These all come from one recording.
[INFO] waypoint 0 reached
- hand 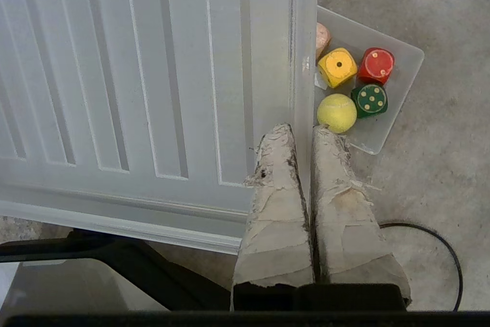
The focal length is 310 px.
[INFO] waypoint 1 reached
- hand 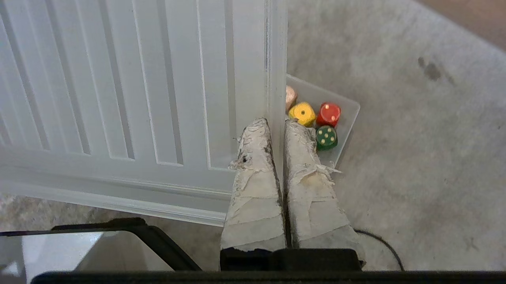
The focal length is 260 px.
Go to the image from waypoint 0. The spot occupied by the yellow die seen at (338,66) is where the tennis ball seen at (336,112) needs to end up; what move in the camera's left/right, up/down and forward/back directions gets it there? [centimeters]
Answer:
Right by 0.4 cm, then up by 7.6 cm, then forward by 0.5 cm.
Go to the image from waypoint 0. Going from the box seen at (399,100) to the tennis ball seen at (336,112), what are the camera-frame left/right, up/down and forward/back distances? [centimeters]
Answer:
Left by 9.4 cm, then down by 1.7 cm, then forward by 2.0 cm.
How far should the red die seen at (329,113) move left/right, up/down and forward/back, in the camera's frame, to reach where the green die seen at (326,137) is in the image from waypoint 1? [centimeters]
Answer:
Left by 0.9 cm, then down by 5.6 cm, then back by 1.0 cm.
